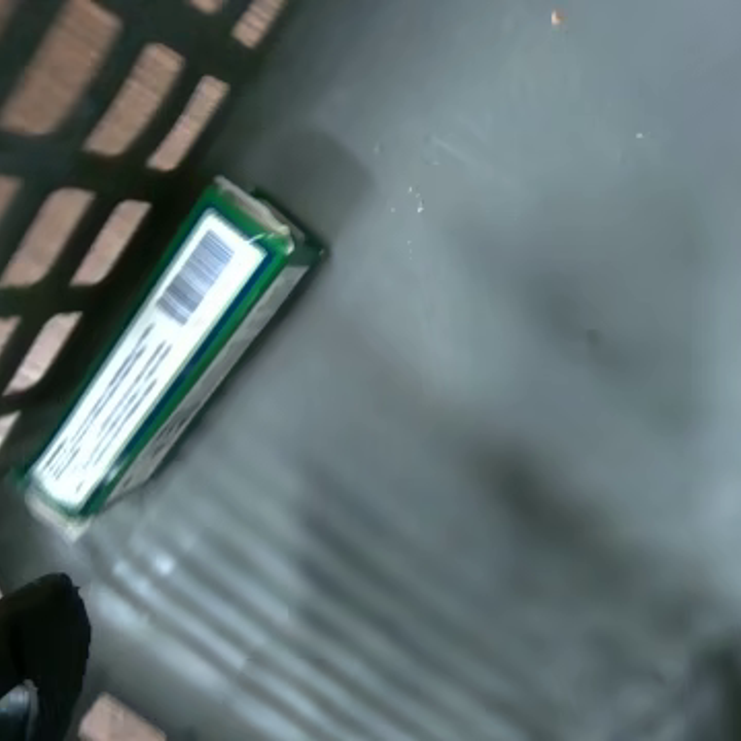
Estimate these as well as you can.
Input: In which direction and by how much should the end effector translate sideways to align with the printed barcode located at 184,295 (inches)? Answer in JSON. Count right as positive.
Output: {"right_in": -2.2}
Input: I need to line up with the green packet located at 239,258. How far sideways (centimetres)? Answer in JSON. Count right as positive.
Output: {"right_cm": -4.3}
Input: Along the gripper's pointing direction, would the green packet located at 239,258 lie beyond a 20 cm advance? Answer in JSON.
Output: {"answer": false}
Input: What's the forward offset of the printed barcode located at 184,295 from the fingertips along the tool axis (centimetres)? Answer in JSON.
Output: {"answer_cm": 8.2}
